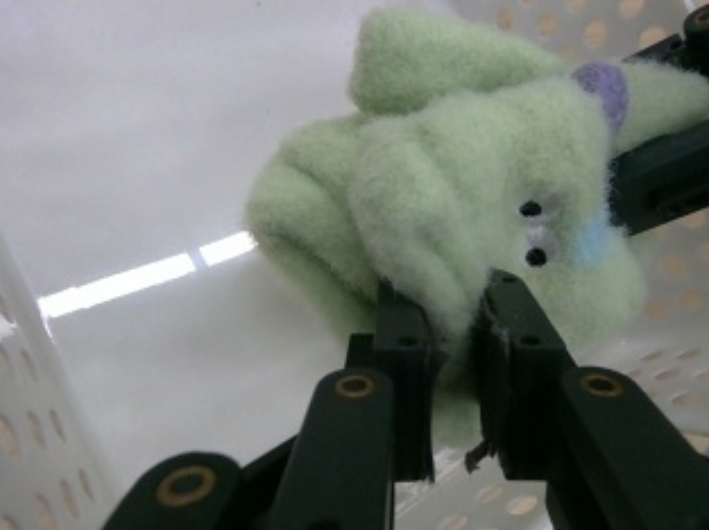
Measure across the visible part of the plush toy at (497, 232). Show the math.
Physical size ~ 8.4 cm
Edges: (276, 156), (642, 282)
Size in the image = sqrt((642 - 276)**2 + (282 - 156)**2) = 387 px
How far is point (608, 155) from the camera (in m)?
0.098
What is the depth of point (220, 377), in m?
0.149
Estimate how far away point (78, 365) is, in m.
0.134
